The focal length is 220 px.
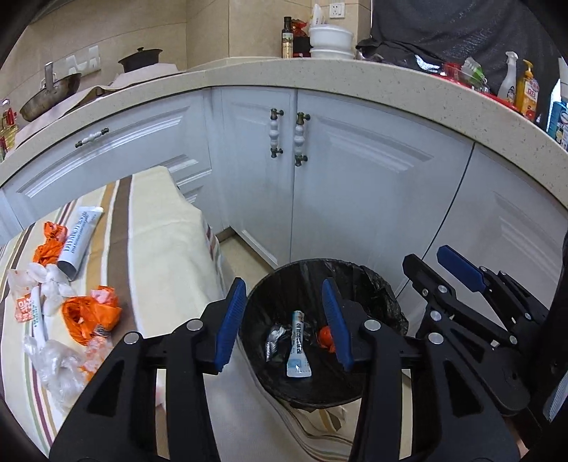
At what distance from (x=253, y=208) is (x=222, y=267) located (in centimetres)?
45.7

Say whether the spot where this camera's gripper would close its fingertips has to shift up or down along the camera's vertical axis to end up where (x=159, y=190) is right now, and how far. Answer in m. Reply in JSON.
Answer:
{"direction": "up", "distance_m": 0.094}

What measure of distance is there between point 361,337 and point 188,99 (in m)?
0.754

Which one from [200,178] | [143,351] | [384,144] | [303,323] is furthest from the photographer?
[200,178]

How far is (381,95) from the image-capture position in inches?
9.49

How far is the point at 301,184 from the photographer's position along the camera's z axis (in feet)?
1.643

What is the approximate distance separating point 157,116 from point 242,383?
712 mm

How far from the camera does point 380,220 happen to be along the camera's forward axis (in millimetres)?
379

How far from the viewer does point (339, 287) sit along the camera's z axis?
40.9cm

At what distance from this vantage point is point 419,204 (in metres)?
0.305

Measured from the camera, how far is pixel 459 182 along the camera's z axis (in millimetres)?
235

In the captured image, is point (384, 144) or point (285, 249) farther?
point (285, 249)

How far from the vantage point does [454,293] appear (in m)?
0.103

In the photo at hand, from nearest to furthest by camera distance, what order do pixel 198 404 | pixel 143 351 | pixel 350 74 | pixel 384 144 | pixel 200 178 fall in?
1. pixel 198 404
2. pixel 143 351
3. pixel 350 74
4. pixel 384 144
5. pixel 200 178

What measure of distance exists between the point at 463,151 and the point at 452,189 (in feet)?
0.202

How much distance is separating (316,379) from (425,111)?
437 millimetres

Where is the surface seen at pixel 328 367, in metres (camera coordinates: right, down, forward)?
(0.075, 0.241, 0.324)

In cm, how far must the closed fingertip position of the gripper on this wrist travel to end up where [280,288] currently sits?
28.5

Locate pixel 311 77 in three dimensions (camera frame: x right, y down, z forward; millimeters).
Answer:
(44, -261, 308)

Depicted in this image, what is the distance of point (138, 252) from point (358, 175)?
0.361 m

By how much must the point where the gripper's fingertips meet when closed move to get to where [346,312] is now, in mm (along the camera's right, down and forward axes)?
(27, 1, -42)

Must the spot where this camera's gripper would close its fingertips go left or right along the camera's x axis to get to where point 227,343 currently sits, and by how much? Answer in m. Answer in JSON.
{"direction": "left", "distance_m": 0.023}

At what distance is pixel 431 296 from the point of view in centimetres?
10.8

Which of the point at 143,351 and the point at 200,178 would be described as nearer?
the point at 143,351

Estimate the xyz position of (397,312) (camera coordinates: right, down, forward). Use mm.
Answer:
(186, 137, 311)

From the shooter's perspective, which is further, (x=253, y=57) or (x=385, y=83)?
(x=253, y=57)

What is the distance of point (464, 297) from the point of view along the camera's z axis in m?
0.286
